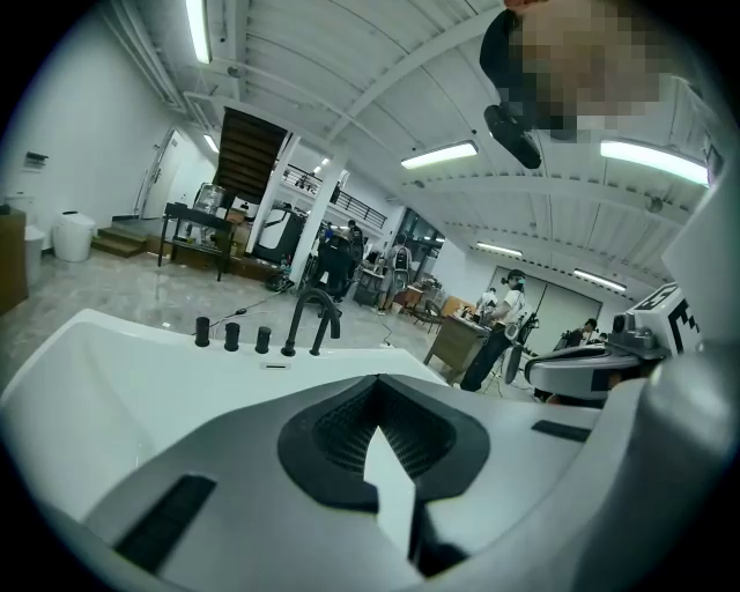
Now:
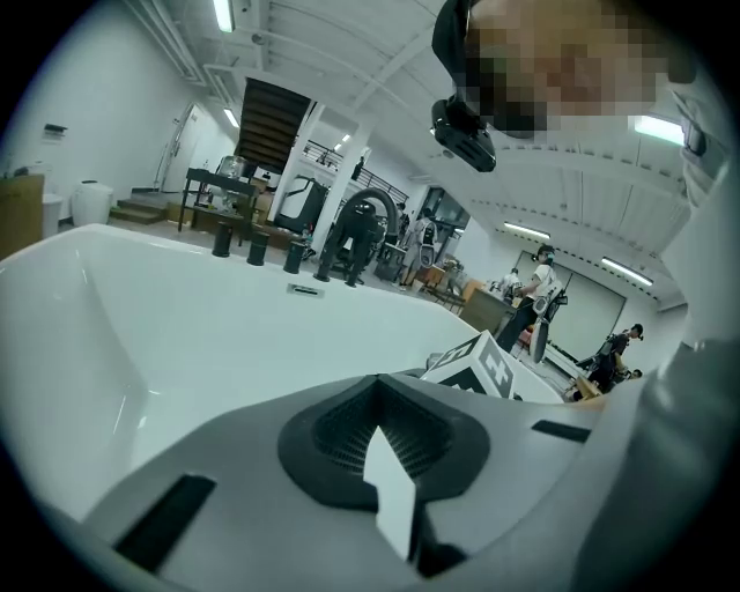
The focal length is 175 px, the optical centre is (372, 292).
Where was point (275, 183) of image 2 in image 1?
[253, 213]
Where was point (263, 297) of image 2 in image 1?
[240, 374]
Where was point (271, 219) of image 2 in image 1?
[249, 250]
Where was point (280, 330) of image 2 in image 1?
[258, 396]
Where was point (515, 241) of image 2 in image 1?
[489, 257]
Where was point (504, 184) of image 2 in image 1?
[475, 207]
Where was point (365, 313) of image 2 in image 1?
[330, 374]
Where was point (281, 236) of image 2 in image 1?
[259, 268]
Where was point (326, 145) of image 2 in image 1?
[305, 168]
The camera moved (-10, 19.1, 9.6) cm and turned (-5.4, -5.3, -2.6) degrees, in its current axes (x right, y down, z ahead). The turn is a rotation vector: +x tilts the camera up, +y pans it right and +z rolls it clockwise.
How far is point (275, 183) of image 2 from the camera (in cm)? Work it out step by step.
In image 1: (253, 213)
Lens distortion: too large to triangulate
Depth by eye ~ 283.0 cm
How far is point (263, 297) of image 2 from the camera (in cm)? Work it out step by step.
In image 1: (240, 374)
Lens distortion: too large to triangulate
Depth by eye ~ 43.3 cm
